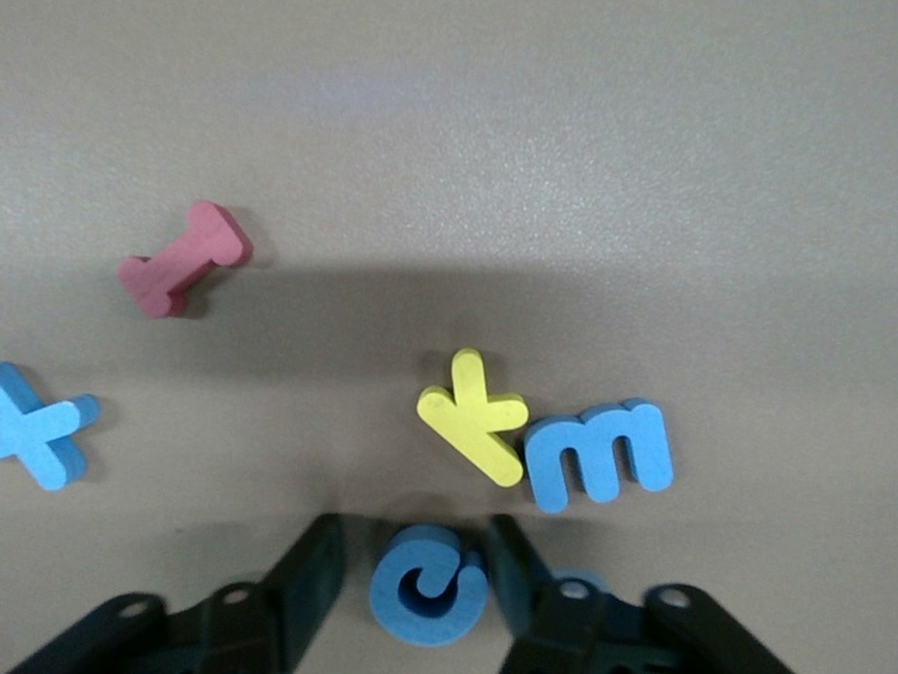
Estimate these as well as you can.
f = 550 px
the blue c-shaped letter located at (x=428, y=584) z distance from camera (inches): 5.6
depth to the yellow letter located at (x=476, y=414) (inches): 5.4
the blue c-shaped letter located at (x=428, y=584)_width (inches): 1.2
